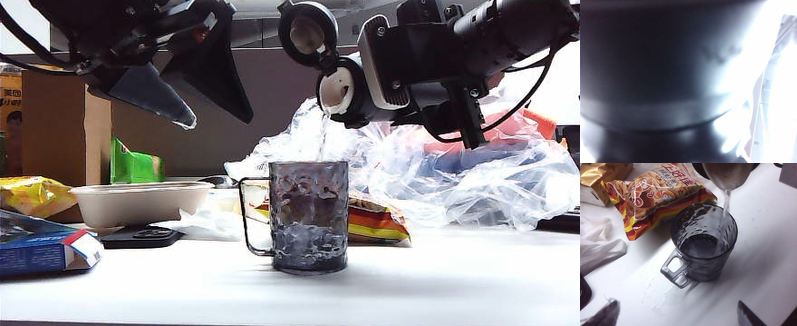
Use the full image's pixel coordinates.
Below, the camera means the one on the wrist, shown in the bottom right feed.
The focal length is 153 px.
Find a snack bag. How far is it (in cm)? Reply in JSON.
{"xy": [658, 195], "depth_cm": 24.6}
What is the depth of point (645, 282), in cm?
24.6
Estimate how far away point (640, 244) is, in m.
0.279
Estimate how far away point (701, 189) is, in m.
0.287
